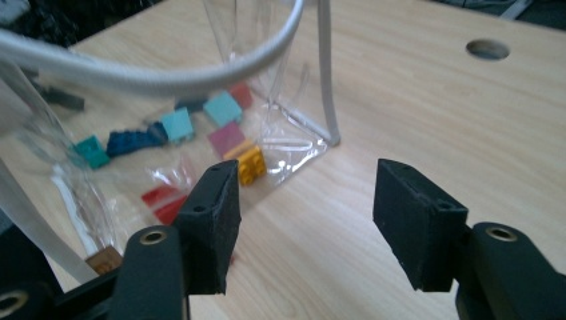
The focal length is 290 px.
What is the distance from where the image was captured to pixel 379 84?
0.353 m

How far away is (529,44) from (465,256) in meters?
0.439

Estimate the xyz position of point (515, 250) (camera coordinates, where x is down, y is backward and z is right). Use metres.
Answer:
(0.019, -0.060, 0.049)

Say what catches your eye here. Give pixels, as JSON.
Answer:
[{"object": "small coloured toy bricks", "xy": [222, 108]}]

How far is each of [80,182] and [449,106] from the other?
16.13 inches

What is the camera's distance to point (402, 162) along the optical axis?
28.1 centimetres

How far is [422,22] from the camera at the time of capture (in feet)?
1.404

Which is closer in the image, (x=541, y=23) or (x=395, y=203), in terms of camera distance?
(x=395, y=203)

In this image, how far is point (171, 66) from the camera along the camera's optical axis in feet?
1.410

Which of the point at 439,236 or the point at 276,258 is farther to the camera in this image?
the point at 276,258

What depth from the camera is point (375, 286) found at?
216 millimetres

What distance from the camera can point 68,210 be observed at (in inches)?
11.29

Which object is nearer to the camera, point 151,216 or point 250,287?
point 250,287

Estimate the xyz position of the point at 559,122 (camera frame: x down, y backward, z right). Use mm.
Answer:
(-38, -289, 278)

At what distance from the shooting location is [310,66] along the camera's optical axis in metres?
0.391

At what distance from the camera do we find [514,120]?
0.297 m

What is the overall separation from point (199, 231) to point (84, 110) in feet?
1.346

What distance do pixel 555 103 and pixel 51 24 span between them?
1.468 m
